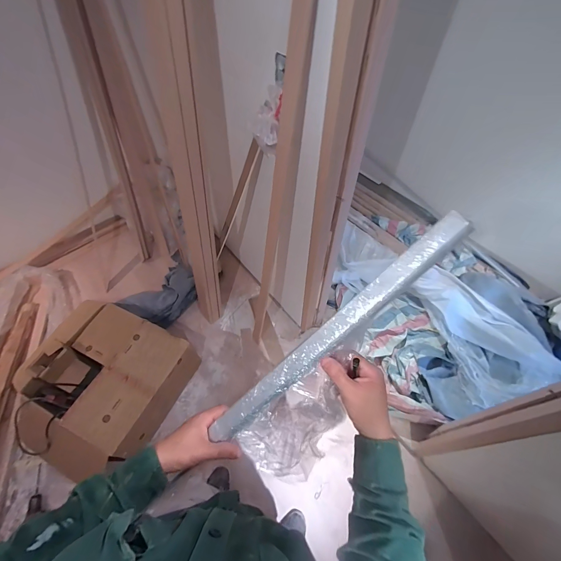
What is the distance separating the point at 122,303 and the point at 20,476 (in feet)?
2.596

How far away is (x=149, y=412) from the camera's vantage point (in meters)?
1.168

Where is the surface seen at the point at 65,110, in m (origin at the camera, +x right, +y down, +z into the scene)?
(-0.970, -0.766, 1.306)

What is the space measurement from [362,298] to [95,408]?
116.7cm

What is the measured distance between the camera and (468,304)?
144.7 cm

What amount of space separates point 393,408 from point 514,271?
1090 mm

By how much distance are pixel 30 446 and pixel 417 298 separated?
1882 millimetres

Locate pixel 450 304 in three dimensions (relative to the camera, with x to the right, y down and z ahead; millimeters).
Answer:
(858, 120, 1463)

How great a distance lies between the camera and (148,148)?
59.25 inches

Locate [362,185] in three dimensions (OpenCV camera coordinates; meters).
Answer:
(0.585, -0.679, 2.074)

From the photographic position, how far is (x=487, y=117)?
1.491m

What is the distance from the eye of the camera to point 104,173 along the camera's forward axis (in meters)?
1.679

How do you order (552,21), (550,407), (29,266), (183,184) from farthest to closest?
(29,266) → (552,21) → (183,184) → (550,407)

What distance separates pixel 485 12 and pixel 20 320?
2.601 metres

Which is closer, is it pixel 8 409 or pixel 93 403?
pixel 93 403

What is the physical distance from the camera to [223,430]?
455 mm

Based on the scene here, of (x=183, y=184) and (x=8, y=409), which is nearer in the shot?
(x=183, y=184)

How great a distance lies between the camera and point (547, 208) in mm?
1432

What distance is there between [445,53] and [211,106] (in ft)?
4.121

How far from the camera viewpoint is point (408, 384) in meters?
1.312

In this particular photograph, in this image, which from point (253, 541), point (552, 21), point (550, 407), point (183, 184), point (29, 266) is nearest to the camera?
point (253, 541)

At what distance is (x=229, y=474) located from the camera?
3.854ft
